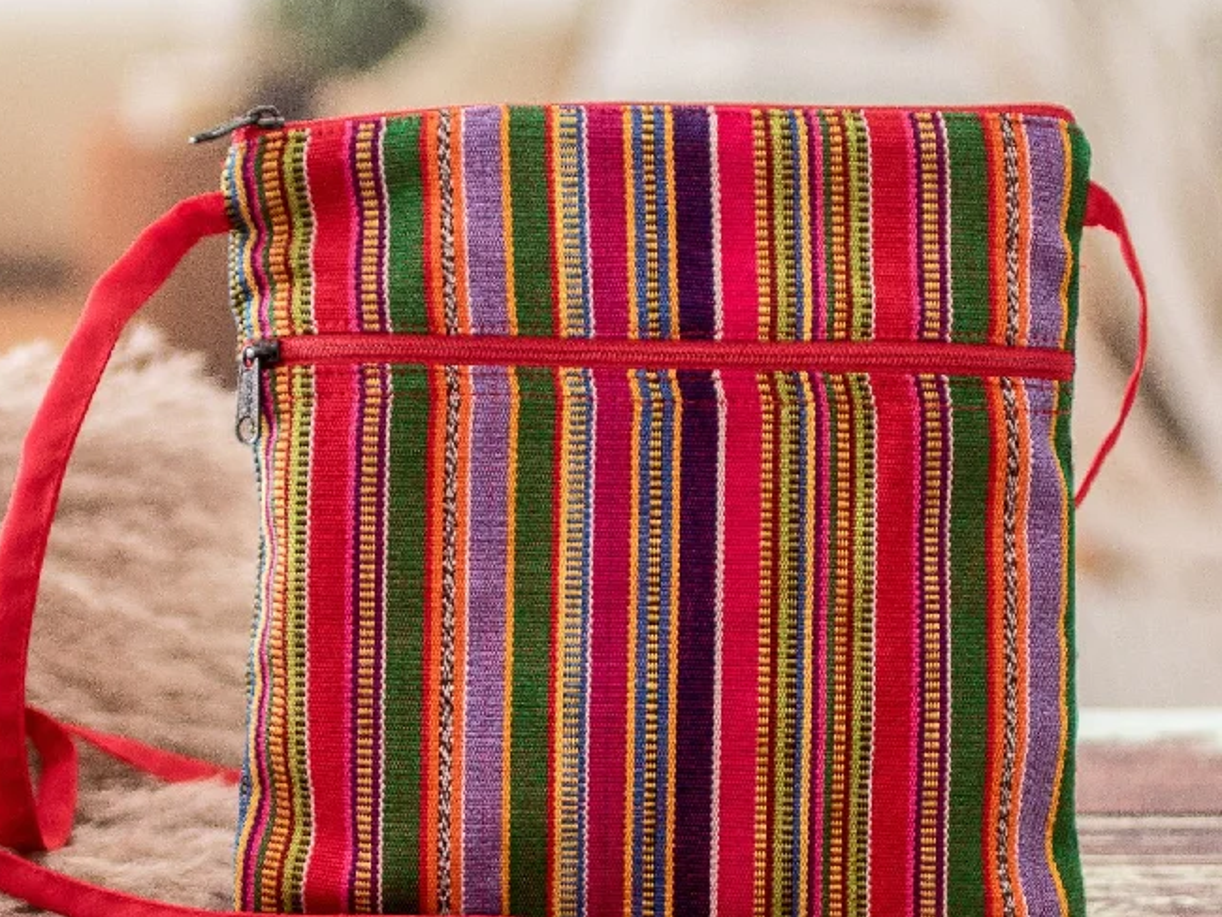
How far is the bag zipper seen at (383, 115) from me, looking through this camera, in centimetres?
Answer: approximately 61.0 cm
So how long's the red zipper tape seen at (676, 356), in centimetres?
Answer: approximately 19.2 cm
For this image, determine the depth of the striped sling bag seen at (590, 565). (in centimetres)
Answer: approximately 59.8 cm
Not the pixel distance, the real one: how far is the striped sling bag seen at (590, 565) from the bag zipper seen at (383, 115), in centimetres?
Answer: approximately 11.8 cm
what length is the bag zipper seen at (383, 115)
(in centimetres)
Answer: approximately 20.7 cm
